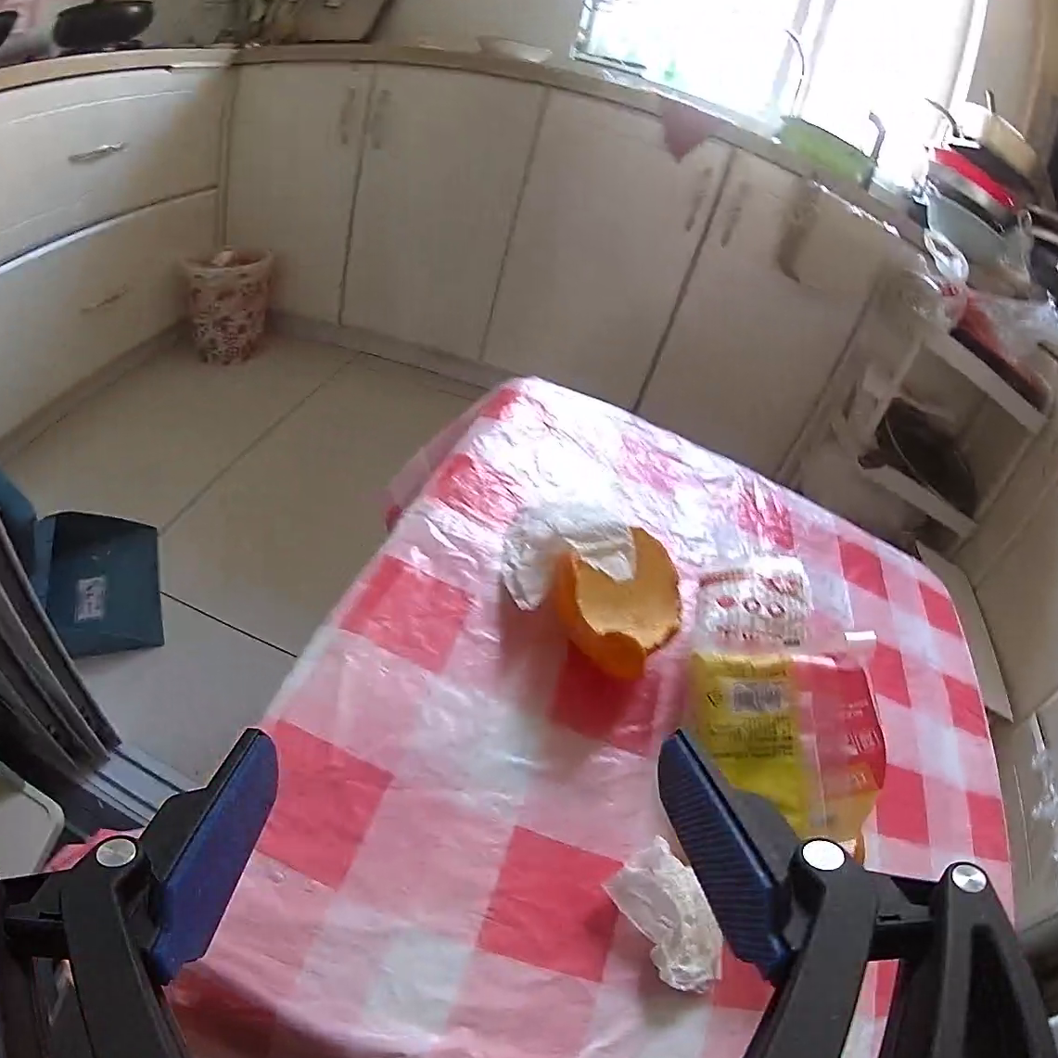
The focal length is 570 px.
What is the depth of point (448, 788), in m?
0.23
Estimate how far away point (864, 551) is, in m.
0.44
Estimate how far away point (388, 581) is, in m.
0.30
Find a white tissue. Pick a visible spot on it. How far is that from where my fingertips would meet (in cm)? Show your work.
Where the fingertips would meet: pixel (464, 734), depth ≈ 13.1 cm
White tissue: pixel (542, 532), depth ≈ 31.1 cm
Ahead = object depth − fingertip depth = 31.1 − 13.1 = 18.0 cm
Right of the fingertips ≈ 4.3 cm
Down from the fingertips ≈ -6.4 cm
Total distance = √(ahead² + right² + down²) = √(18.0² + 4.3² + (-6.4)²) = 19.6 cm
